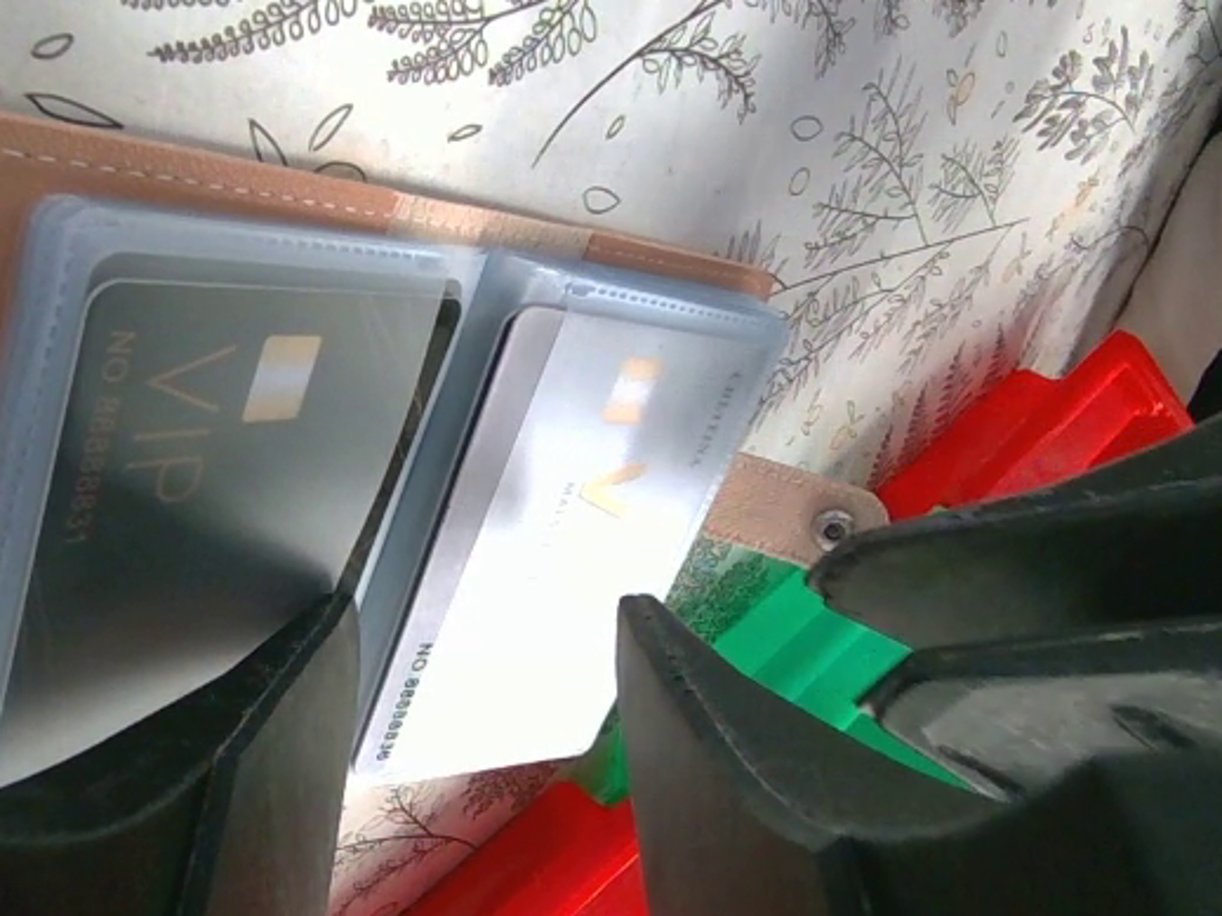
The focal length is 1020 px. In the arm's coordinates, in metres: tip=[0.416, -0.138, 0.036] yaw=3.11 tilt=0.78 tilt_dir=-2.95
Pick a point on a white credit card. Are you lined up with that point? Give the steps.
White credit card: pixel (620, 394)
Spot straight below the gripper: (446, 567)
Offset right in the picture ≈ 0.034 m
Offset up in the picture ≈ 0.018 m
Picture right, in the arm's axes = (cos(yaw), sin(yaw)) = (cos(3.11), sin(3.11)) = (-1.000, 0.032)
Picture up, in the arm's axes = (-sin(yaw), cos(yaw)) = (-0.032, -1.000)
Move = offset right × picture right + offset up × picture up = 0.034 × (-1.000, 0.032) + 0.018 × (-0.032, -1.000) = (-0.035, -0.017) m
Target = tip + move = (0.416, -0.138) + (-0.035, -0.017) = (0.381, -0.155) m
Distance to move = √((-0.035)² + (-0.017)²) = 0.039 m
Lined up (within 0.02 m)? 0.039 ≥ 0.02, so no
